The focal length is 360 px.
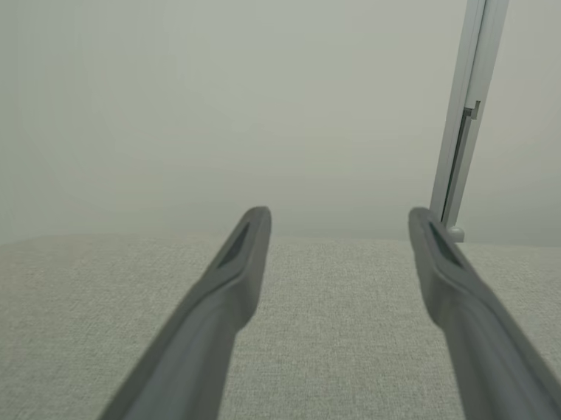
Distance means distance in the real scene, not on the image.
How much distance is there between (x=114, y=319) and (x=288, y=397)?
167 mm

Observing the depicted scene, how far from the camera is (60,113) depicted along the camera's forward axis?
73.7cm

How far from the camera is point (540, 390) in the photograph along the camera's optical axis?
2.02 inches

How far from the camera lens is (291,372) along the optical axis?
262 mm

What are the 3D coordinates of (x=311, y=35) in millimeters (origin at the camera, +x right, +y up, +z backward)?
(52, 297, -598)

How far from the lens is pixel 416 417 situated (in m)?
0.221

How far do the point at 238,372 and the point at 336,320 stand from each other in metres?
0.087

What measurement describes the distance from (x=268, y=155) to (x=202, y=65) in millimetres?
193

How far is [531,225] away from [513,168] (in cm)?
14.6

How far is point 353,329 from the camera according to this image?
0.294 meters

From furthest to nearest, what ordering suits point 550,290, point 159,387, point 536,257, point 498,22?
point 498,22
point 536,257
point 550,290
point 159,387

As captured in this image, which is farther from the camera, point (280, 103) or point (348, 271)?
point (280, 103)

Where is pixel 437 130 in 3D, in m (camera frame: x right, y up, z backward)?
(0.290, 0.150, -0.629)

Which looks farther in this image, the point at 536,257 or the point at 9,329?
the point at 536,257

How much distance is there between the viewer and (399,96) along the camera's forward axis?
0.615 m

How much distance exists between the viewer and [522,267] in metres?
0.368

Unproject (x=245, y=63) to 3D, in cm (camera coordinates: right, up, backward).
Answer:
(-6.0, 25.6, -63.9)

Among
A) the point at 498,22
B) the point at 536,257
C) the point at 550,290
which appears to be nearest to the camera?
the point at 550,290

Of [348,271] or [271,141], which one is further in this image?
[271,141]

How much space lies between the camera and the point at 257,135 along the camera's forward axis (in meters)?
0.691

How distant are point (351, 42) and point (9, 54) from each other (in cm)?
60.3

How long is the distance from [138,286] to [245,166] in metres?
0.391

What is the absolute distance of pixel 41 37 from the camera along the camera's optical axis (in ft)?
2.230
